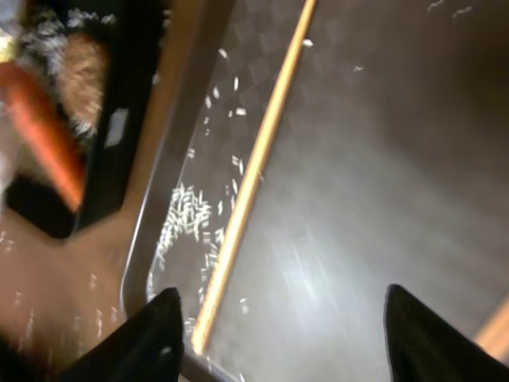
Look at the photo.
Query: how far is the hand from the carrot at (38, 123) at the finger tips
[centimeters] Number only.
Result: 25.1
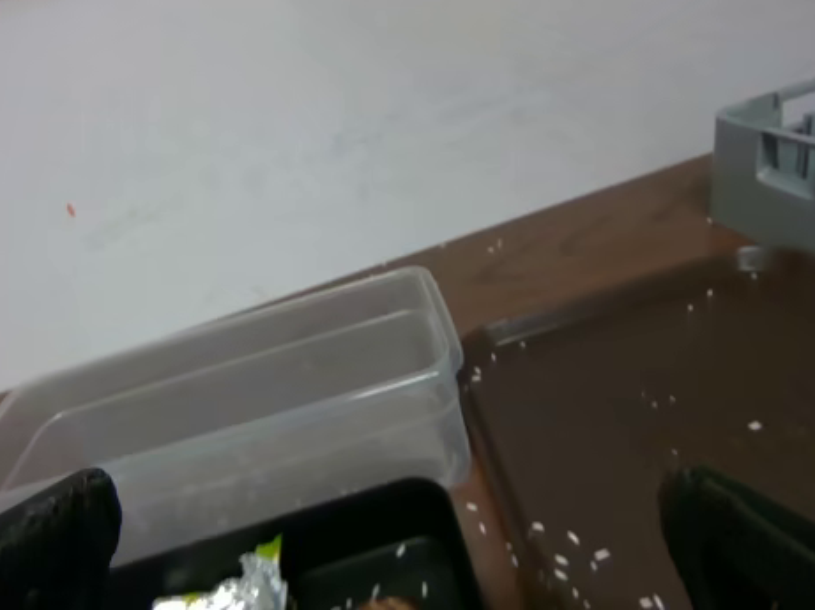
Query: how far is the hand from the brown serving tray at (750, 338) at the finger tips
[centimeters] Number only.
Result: 39.6
